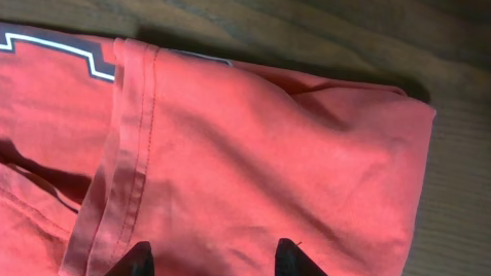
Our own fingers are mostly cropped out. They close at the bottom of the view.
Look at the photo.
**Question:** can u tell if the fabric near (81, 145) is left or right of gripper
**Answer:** left

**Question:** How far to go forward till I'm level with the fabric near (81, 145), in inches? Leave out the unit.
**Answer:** 4.6

